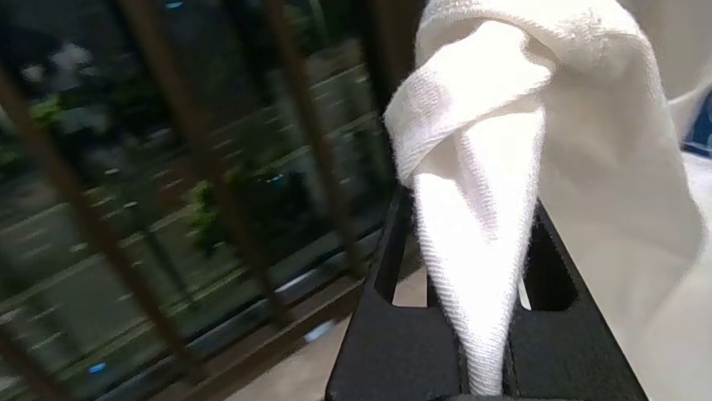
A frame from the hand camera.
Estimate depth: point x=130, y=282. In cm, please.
It's about 63.6 centimeters away.
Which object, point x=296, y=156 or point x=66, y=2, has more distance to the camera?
Point x=296, y=156.
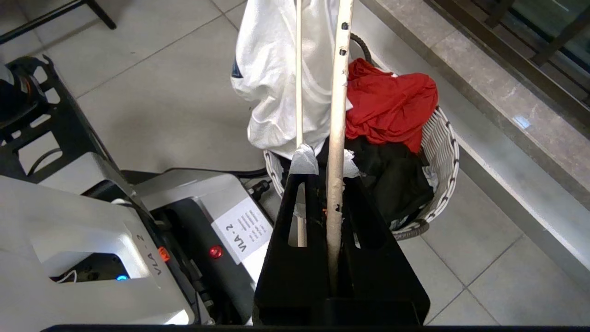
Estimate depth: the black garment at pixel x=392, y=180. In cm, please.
It's about 55.7 centimeters away.
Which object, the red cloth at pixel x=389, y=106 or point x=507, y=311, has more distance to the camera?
Point x=507, y=311.
